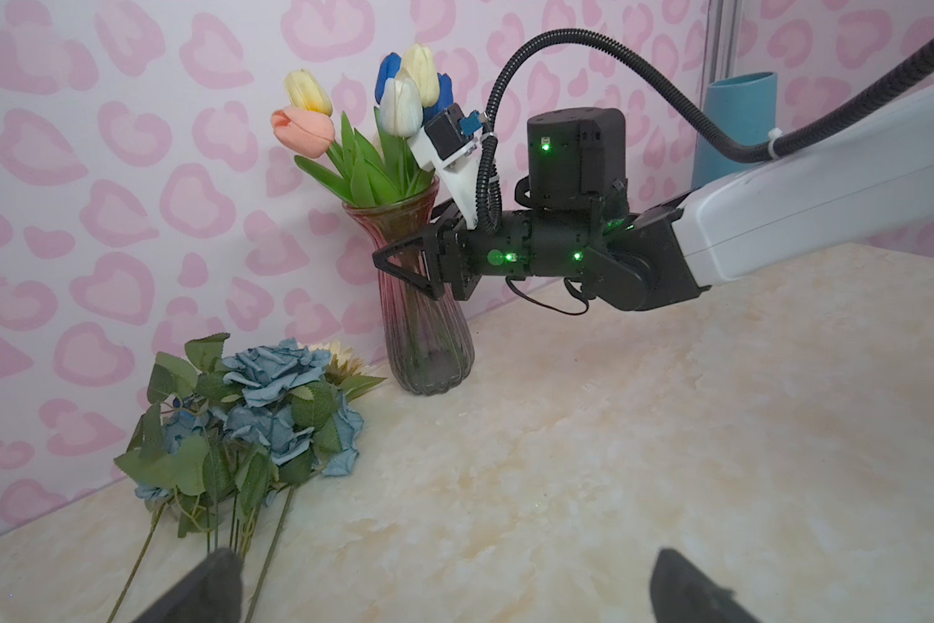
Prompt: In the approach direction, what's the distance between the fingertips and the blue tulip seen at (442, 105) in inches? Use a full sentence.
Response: Depth-wise, along the approach, the blue tulip seen at (442, 105) lies in front of the fingers by 14.2in.

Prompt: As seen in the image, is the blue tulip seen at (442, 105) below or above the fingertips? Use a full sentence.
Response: The blue tulip seen at (442, 105) appears above the fingertips in the image.

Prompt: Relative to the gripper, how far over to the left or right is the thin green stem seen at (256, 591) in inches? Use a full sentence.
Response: The lateral shift required before the jaws line up with the thin green stem seen at (256, 591) is 5.6in left.

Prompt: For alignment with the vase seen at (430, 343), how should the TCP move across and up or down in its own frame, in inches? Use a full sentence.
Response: To center the vase seen at (430, 343) on the tool axis, the gripper moves 0.3in left and 5.3in down.

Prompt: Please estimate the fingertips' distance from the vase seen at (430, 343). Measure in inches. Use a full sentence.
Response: The distance from the fingertips to the vase seen at (430, 343) is 15.1in.

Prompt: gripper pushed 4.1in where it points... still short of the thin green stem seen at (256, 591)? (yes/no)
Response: Yes.

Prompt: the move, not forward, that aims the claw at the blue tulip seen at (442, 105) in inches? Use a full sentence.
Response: Before approaching the blue tulip seen at (442, 105), the arm must first move 0.3in right and 3.6in up.

